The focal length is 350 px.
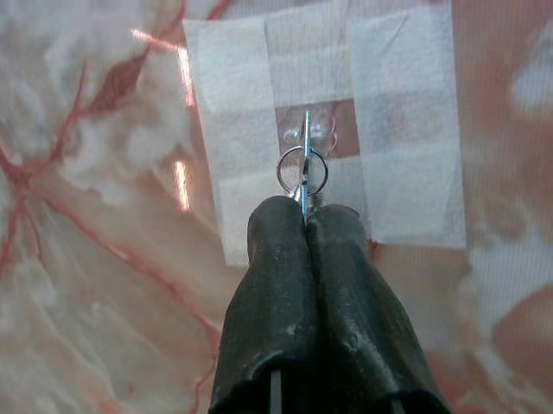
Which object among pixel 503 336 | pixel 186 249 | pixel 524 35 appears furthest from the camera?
pixel 186 249

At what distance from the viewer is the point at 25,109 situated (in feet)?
0.58

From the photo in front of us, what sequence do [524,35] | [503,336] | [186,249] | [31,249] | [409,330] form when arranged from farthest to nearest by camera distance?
[31,249], [186,249], [503,336], [524,35], [409,330]

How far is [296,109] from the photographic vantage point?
129 millimetres

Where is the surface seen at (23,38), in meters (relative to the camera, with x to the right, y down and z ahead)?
(-0.120, -0.078, 0.164)

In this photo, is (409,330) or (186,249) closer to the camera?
(409,330)

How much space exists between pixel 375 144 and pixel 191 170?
7.8 centimetres

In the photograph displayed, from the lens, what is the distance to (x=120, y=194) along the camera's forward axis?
17.2cm

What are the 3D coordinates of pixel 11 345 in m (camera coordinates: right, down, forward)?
(-0.186, 0.099, 0.243)

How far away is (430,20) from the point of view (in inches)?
4.29

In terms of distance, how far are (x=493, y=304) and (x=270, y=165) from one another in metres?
0.10

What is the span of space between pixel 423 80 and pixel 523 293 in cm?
8.5

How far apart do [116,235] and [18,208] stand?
0.07 metres

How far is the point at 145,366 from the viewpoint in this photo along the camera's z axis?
20.5 centimetres

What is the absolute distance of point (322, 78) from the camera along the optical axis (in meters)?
0.12

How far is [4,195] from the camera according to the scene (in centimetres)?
20.0

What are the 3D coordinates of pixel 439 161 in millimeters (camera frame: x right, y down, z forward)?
(56, -15, 120)

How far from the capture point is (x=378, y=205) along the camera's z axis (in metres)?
0.13

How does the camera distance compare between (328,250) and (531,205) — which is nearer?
(328,250)

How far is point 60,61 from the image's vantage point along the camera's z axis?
16.1 centimetres

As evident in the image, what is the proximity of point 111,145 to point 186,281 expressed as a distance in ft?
0.24

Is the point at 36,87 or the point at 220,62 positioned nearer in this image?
the point at 220,62

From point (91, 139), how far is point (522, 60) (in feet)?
0.58
